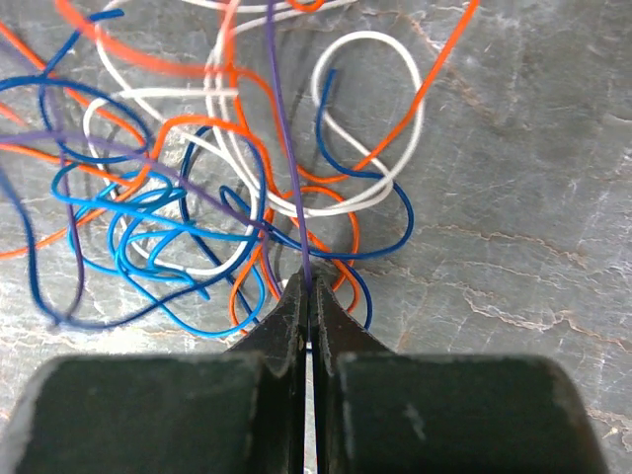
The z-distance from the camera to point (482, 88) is 129 mm.
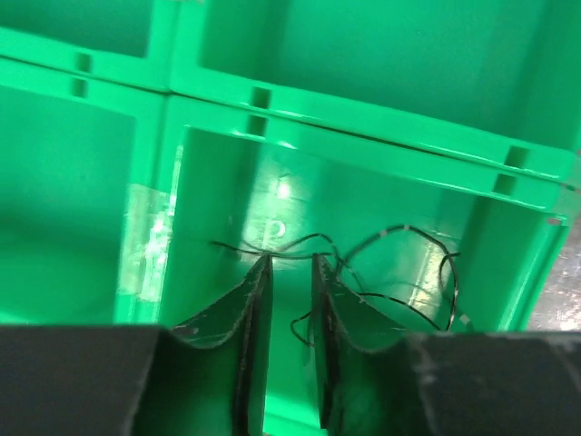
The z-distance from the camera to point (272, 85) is 124 mm.
